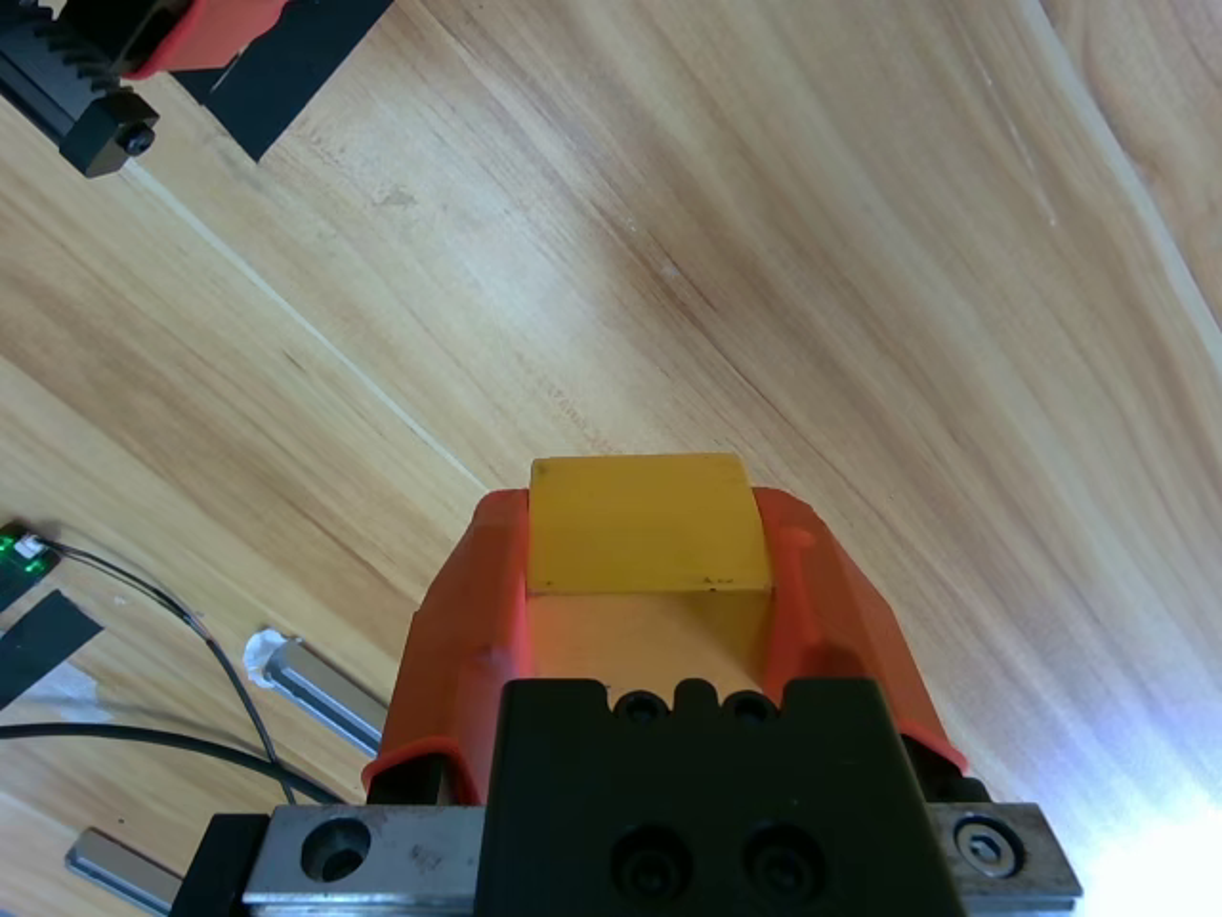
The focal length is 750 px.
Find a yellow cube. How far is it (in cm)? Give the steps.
Location: (646, 526)
Opposite edges: (530, 526), (759, 522)
Apparent size = √((759 − 530)² + (526 − 522)²) = 229 px
Actual size ≈ 4.0 cm
Distance from the camera = focal length × actual size / apparent size = 750 × 4.0 / 229 = 13.1 cm
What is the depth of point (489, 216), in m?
0.23
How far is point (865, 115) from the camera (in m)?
0.21
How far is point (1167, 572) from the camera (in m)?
0.28
